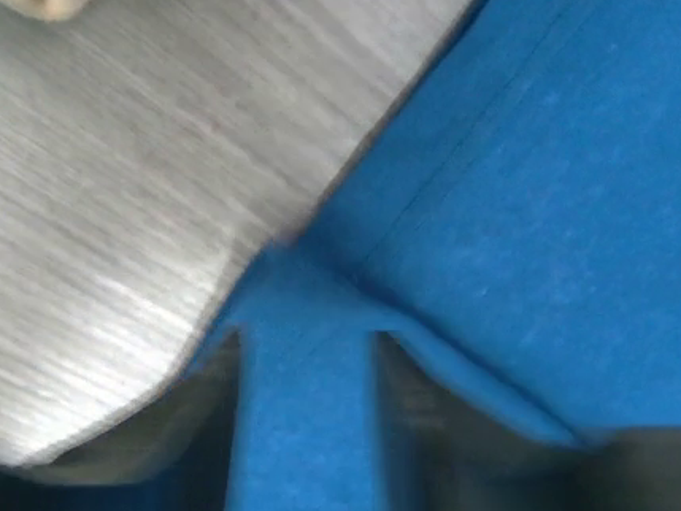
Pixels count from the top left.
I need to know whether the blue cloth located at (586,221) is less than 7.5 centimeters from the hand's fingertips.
nope

